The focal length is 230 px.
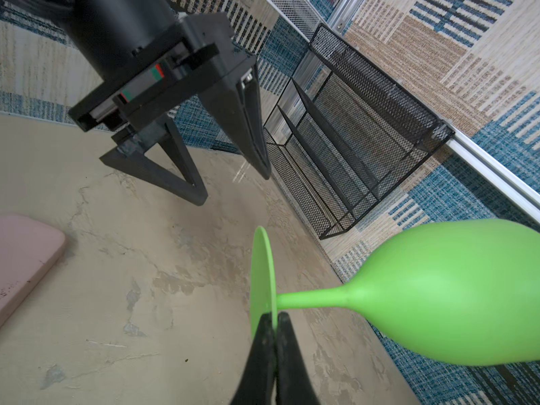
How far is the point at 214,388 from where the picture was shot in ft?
0.94

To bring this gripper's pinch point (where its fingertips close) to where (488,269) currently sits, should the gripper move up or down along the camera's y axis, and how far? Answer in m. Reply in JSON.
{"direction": "up", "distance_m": 0.019}

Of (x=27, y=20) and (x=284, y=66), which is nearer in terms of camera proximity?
(x=27, y=20)

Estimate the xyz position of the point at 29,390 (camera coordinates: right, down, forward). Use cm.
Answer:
(-21.5, 15.7, 20.8)

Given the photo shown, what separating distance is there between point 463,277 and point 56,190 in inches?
18.15

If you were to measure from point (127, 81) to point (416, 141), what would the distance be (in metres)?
0.51

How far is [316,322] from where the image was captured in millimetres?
451

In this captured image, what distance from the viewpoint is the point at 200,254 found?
400 mm

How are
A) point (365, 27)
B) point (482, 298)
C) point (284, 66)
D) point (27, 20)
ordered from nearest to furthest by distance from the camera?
point (482, 298)
point (27, 20)
point (365, 27)
point (284, 66)

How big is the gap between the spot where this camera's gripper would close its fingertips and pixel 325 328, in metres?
0.42

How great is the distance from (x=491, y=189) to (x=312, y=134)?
1.344ft

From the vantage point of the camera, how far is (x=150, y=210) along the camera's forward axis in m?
0.40

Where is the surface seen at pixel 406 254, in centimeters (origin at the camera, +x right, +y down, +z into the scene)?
(7.4, 2.6, 12.3)

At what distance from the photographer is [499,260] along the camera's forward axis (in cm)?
11.1

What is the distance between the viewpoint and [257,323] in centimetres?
11.9

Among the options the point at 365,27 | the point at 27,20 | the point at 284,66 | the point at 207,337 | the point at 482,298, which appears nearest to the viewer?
the point at 482,298

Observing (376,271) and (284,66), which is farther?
(284,66)

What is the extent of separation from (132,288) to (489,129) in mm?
647

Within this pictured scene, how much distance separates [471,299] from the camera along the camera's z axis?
10.6 cm

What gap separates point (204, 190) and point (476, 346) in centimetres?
20.2

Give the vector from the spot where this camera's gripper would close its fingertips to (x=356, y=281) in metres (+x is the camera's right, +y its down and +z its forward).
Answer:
(0.046, -0.008, 0.032)

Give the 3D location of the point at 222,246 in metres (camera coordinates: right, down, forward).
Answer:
(-0.091, 0.079, 0.438)

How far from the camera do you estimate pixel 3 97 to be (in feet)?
1.32

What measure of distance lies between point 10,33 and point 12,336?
0.42 m

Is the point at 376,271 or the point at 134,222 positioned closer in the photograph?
the point at 376,271

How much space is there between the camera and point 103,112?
13.8cm

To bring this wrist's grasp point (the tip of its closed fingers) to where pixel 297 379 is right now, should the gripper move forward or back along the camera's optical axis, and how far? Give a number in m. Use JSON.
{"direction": "back", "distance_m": 0.033}
